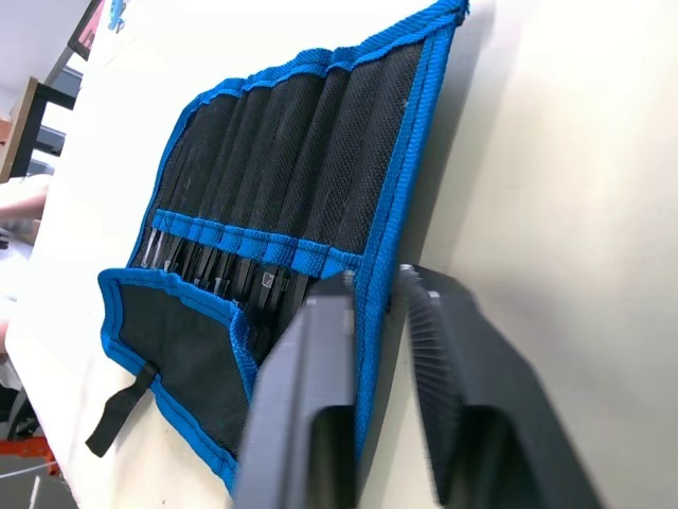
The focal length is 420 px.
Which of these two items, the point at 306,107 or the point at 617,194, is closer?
the point at 617,194

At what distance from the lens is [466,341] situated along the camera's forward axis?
0.068 meters

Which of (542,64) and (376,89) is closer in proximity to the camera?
(542,64)

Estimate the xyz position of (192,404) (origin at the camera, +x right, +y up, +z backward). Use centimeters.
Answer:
(-6.2, -6.4, -17.4)

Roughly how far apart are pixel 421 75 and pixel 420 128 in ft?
0.057

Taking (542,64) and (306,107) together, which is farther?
(306,107)

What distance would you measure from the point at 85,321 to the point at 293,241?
26.8cm

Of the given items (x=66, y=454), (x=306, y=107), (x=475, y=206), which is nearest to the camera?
(x=475, y=206)

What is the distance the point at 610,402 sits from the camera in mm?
78

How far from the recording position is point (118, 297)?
0.218 metres

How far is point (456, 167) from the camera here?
0.113 metres

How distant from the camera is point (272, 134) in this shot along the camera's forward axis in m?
0.173

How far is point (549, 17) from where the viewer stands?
105 millimetres

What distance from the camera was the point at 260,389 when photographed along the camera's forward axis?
0.064 meters

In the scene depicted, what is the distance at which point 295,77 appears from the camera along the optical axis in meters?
0.167

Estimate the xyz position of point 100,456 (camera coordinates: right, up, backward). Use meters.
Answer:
(-0.130, -0.111, -0.224)

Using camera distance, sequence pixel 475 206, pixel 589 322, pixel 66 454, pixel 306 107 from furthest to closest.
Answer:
pixel 66 454 > pixel 306 107 > pixel 475 206 > pixel 589 322

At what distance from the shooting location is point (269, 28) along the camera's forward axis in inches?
8.34

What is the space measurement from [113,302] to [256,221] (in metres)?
0.111

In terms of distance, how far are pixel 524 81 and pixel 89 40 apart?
101.3 centimetres

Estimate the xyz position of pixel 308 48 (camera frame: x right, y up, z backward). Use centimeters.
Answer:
(-1.3, 8.9, -18.2)

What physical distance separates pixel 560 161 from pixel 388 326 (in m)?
0.060

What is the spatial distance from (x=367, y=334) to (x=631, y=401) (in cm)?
6.0
